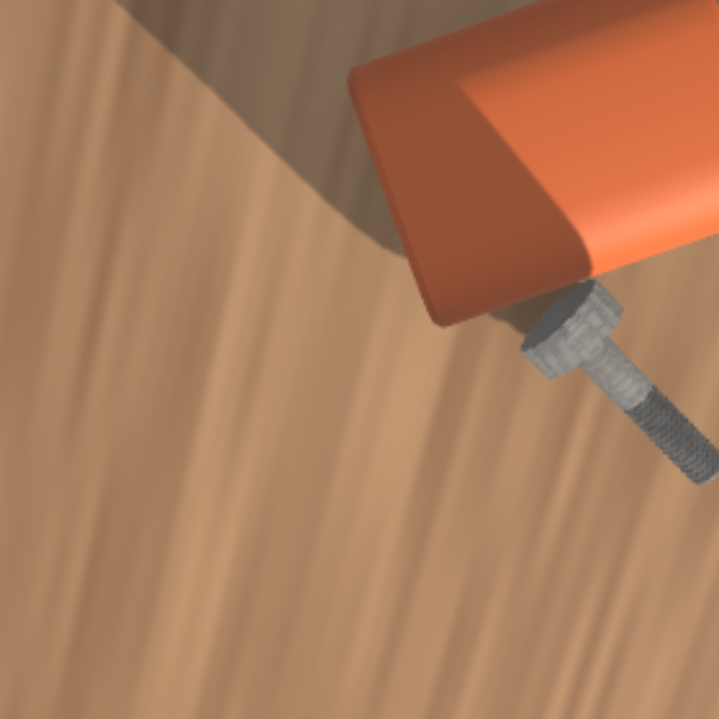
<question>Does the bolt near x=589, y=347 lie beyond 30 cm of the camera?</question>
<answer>no</answer>
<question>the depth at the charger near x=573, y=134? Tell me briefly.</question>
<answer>About 8.7 cm from the camera.</answer>
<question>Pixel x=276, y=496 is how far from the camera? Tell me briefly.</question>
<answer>12.1 cm.</answer>
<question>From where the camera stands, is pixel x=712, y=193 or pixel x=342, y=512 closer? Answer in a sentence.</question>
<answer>Pretty sure it's pixel x=712, y=193.</answer>
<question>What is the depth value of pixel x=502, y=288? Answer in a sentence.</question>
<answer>That's 9.3 cm.</answer>
